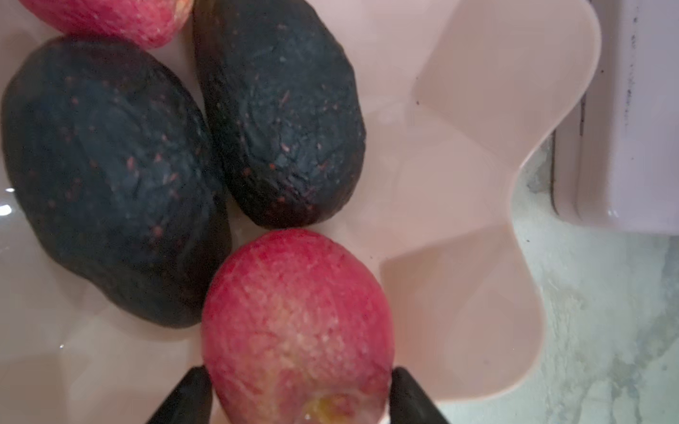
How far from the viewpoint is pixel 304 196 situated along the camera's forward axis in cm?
10.3

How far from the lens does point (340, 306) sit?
82mm

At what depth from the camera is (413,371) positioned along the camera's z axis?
0.118 m

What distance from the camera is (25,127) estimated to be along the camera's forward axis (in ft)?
0.233

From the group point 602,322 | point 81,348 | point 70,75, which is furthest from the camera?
point 602,322

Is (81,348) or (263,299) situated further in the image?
(81,348)

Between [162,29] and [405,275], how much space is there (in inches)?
4.76

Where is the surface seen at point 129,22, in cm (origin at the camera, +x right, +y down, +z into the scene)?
(-6.5, -5.4, 8.9)

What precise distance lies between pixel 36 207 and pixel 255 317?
0.066 m

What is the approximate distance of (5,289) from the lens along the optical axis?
9.6cm

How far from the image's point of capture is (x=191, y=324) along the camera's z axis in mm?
103

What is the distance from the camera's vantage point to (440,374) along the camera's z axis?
11.5 cm

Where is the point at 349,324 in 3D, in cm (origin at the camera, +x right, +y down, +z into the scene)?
(0.2, 2.6, 8.2)

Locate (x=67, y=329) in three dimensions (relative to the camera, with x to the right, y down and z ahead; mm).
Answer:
(-100, 40, 105)

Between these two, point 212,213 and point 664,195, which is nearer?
point 212,213

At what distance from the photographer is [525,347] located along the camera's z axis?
4.30 inches

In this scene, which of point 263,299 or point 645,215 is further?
point 645,215

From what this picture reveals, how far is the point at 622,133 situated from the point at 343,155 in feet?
0.483

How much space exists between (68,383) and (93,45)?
10.3 cm

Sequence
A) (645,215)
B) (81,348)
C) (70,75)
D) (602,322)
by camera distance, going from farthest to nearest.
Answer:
(602,322)
(645,215)
(81,348)
(70,75)

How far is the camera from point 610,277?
214 mm

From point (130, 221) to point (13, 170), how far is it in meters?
0.035

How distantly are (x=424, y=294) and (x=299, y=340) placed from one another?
66 millimetres
